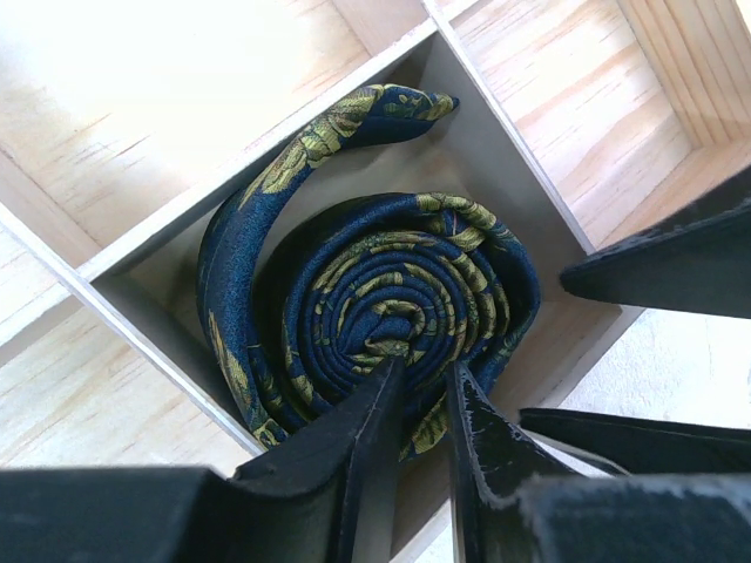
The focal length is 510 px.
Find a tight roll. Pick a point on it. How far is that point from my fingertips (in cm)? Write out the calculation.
Where the fingertips would meet: pixel (423, 367), depth ≈ 14.8 cm
Tight roll: pixel (399, 278), depth ≈ 13.9 cm
Ahead = object depth − fingertip depth = 13.9 − 14.8 = -0.9 cm
Right of the fingertips ≈ -0.6 cm
Down from the fingertips ≈ -2.6 cm
Total distance = √(ahead² + right² + down²) = √((-0.9)² + (-0.6)² + (-2.6)²) = 2.8 cm
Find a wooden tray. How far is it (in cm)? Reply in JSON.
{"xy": [126, 106], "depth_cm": 14.8}
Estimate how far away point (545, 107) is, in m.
0.207
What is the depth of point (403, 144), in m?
0.181
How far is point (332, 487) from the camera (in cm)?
7.0
